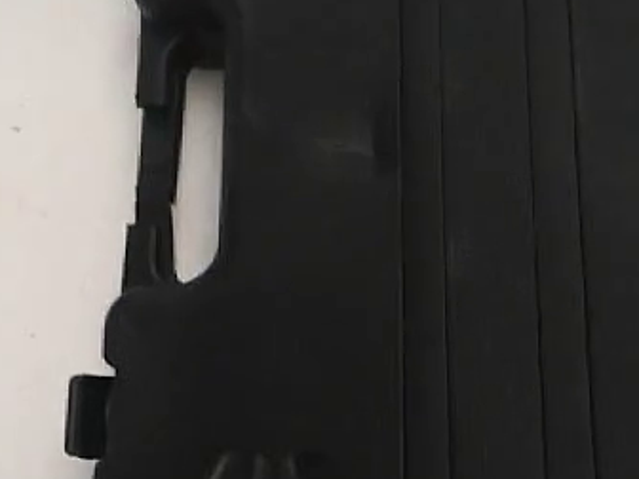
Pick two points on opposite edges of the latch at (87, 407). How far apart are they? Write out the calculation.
Real size ≈ 2.8 cm
Endpoints: (81, 459), (91, 376)
Apparent size = √((91 − 81)² + (459 − 376)²) = 84 px
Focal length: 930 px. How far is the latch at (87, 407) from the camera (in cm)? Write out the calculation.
Distance from the camera = focal length × real size / apparent size = 930 × 2.8 / 84 = 31.0 cm
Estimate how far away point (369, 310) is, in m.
0.284
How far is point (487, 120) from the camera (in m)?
0.290
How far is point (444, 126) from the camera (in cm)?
29.2
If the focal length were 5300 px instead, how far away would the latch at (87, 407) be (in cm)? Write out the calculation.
Distance from the camera = focal length × real size / apparent size = 5300 × 2.8 / 84 = 176.7 cm
